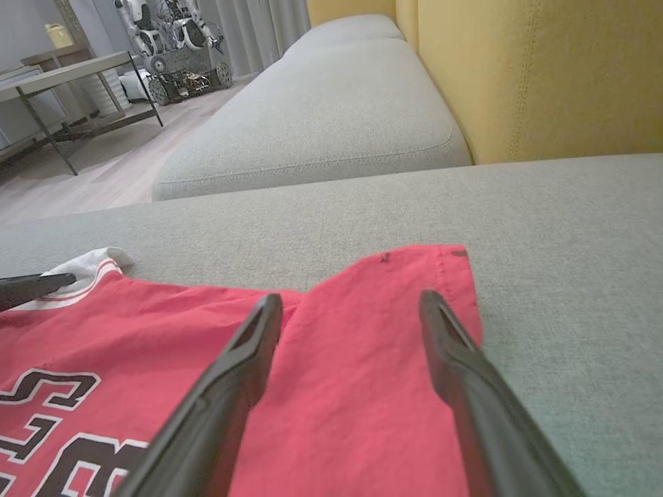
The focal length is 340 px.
[request] Quick sanity check: the spot at pixel (445,210) more than 45 cm out from the camera? True or false?
[reply] False.
[request] Quick sanity check: the spot at pixel (202,170) more than 40 cm out from the camera? True or false?
[reply] True.
[request] Quick sanity check: the spot at pixel (530,199) more than 64 cm out from the camera? True or false?
[reply] False.
